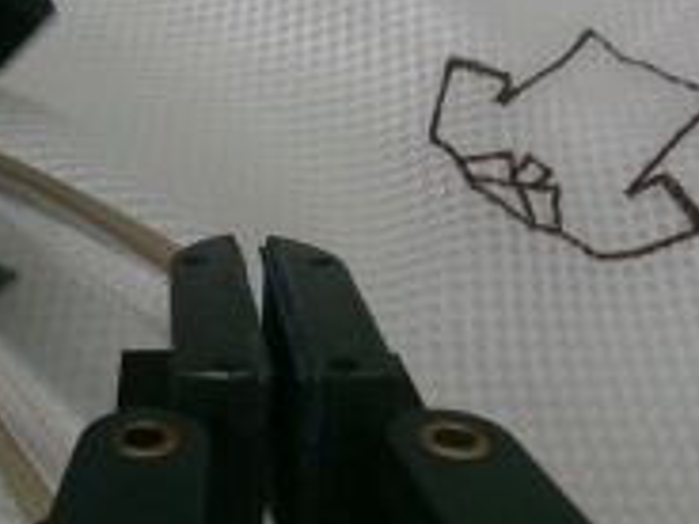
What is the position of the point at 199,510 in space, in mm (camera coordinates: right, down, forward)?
(-11, 18, 60)

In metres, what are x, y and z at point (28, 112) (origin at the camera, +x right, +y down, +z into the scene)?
(-0.071, -0.033, 0.173)

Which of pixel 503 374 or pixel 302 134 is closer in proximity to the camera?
pixel 503 374

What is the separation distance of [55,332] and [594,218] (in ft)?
0.351

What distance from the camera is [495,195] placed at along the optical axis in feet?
0.575

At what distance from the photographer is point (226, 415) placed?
0.077 metres

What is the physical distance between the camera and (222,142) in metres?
0.176

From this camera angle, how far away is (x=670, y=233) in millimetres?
174

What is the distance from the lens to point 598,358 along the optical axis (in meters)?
0.157

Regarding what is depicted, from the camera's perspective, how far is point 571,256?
6.66 inches

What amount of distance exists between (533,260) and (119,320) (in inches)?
3.13

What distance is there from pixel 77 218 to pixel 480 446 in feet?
0.350

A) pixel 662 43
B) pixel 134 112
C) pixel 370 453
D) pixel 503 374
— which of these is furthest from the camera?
pixel 662 43

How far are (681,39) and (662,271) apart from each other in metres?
0.067

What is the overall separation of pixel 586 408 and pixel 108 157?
0.103 m

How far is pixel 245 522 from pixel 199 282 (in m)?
0.029

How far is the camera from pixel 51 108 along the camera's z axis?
17.7 cm

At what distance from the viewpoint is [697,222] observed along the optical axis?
0.176 metres

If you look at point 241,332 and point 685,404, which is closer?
point 241,332

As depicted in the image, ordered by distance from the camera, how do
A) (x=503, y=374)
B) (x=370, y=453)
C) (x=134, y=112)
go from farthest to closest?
1. (x=134, y=112)
2. (x=503, y=374)
3. (x=370, y=453)

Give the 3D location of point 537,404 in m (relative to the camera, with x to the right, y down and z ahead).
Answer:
(0.031, 0.024, 0.151)

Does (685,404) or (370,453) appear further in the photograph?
(685,404)

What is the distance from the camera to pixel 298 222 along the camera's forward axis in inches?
6.55
